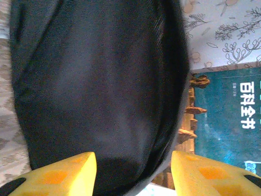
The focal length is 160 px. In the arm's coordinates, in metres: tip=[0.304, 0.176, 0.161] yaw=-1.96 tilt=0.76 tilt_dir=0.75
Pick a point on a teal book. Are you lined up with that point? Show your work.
Teal book: pixel (228, 118)
Going straight down, the gripper lands at: (204, 113)
Gap right in the image ≈ 0.026 m
Gap up in the image ≈ -0.003 m
Image right, in the arm's axes = (cos(yaw), sin(yaw)) = (cos(-1.96), sin(-1.96)) = (-0.379, -0.925)
Image up, in the arm's axes = (-sin(yaw), cos(yaw)) = (0.925, -0.379)
Move = gap right · image right + gap up · image up = 0.026 · (-0.379, -0.925) + (-0.003) · (0.925, -0.379) = (-0.013, -0.023) m
Target = tip + move = (0.304, 0.176) + (-0.013, -0.023) = (0.291, 0.153) m
Length of the move = √((-0.013)² + (-0.023)²) = 0.026 m
Lined up (within 0.02 m)? 0.026 ≥ 0.02, so no
